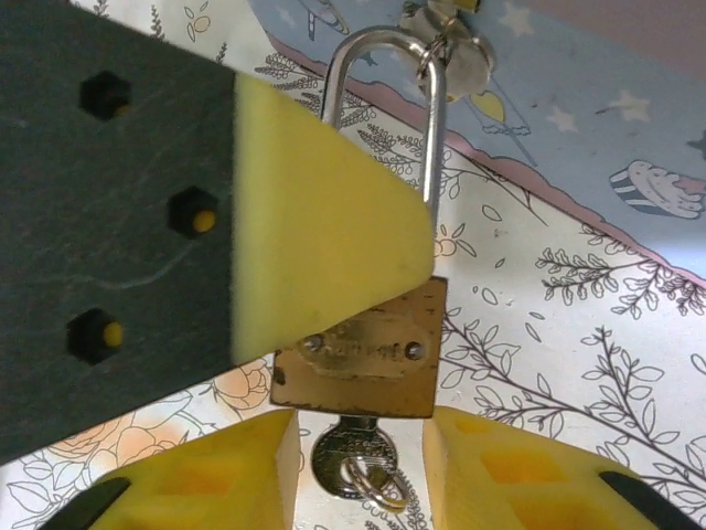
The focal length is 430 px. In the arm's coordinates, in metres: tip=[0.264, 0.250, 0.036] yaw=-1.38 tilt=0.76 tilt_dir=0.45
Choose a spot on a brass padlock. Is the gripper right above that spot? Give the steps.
Brass padlock: at (365, 353)
Where the gripper would land: (361, 428)
Error right in the picture ≈ 0.007 m
Error up in the picture ≈ 0.014 m
Picture right, in the arm's axes = (cos(yaw), sin(yaw)) = (cos(-1.38), sin(-1.38)) = (0.190, -0.982)
Picture up, in the arm's axes = (-sin(yaw), cos(yaw)) = (0.982, 0.190)
Move = error right × picture right + error up × picture up = 0.007 × (0.190, -0.982) + 0.014 × (0.982, 0.190) = (0.015, -0.004) m
Goal = tip + move = (0.264, 0.250) + (0.015, -0.004) = (0.279, 0.246) m
Length of the move = √(0.015² + (-0.004)²) = 0.016 m
Lined up (within 0.02 m)? 0.016 < 0.02, so yes
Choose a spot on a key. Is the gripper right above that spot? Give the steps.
Key: at (351, 452)
Where the gripper would land: (361, 428)
Error right in the picture ≈ 0.002 m
Error up in the picture ≈ -0.002 m
Picture right, in the arm's axes = (cos(yaw), sin(yaw)) = (cos(-1.38), sin(-1.38)) = (0.190, -0.982)
Picture up, in the arm's axes = (-sin(yaw), cos(yaw)) = (0.982, 0.190)
Move = error right × picture right + error up × picture up = 0.002 × (0.190, -0.982) + (-0.002) × (0.982, 0.190) = (-0.002, -0.002) m
Goal = tip + move = (0.264, 0.250) + (-0.002, -0.002) = (0.262, 0.248) m
Length of the move = √((-0.002)² + (-0.002)²) = 0.003 m
Lined up (within 0.02 m)? 0.003 < 0.02, so yes
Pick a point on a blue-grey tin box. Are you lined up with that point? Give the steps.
Blue-grey tin box: at (596, 133)
Where the gripper would land: (361, 428)
Error right in the picture ≈ 0.051 m
Error up in the picture ≈ 0.055 m
Picture right, in the arm's axes = (cos(yaw), sin(yaw)) = (cos(-1.38), sin(-1.38)) = (0.190, -0.982)
Picture up, in the arm's axes = (-sin(yaw), cos(yaw)) = (0.982, 0.190)
Move = error right × picture right + error up × picture up = 0.051 × (0.190, -0.982) + 0.055 × (0.982, 0.190) = (0.064, -0.040) m
Goal = tip + move = (0.264, 0.250) + (0.064, -0.040) = (0.328, 0.210) m
Length of the move = √(0.064² + (-0.040)²) = 0.075 m
Lined up (within 0.02 m)? 0.075 ≥ 0.02, so no
